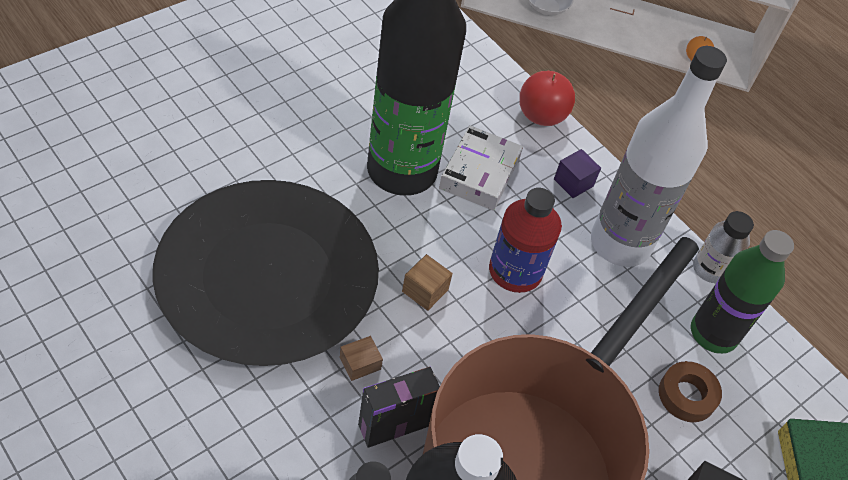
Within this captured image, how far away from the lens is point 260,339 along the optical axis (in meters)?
1.01

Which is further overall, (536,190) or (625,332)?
(536,190)

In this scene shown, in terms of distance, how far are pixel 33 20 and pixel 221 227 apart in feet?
4.20

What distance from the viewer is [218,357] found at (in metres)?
0.98

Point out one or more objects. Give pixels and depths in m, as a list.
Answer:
- plate (265, 272): 1.063 m

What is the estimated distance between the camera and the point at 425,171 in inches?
44.39

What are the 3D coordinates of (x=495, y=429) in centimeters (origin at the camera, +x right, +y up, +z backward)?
(7.3, -19.4, -98.4)

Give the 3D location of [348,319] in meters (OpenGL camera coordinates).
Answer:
(-0.081, -0.085, -1.026)

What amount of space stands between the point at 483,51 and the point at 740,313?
0.52m

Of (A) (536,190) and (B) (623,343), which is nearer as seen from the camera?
(B) (623,343)

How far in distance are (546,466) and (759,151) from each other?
1.38 meters

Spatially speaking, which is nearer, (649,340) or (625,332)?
(625,332)

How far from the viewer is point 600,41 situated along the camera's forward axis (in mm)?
2268

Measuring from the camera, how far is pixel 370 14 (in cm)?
133.4

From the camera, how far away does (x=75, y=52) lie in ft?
4.03

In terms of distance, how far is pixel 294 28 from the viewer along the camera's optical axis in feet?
4.26

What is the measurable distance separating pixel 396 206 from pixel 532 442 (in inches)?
12.93

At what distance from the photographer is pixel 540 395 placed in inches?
39.69
